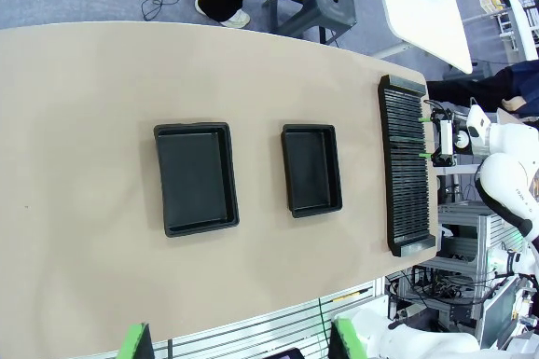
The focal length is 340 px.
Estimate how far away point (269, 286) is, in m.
0.693
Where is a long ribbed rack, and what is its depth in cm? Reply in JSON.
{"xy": [407, 165], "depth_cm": 83.8}
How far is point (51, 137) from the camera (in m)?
0.482
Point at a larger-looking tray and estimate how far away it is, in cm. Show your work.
Location: (195, 179)
Endpoints: (191, 123), (202, 233)
Size in the image = sqrt((202 - 191)^2 + (233 - 123)^2) = 111 px
Actual size ≈ 19.3 cm
Distance = focal length * actual size / size in the image = 340 * 19.3 / 111 = 59.1 cm
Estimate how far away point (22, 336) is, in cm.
48.0
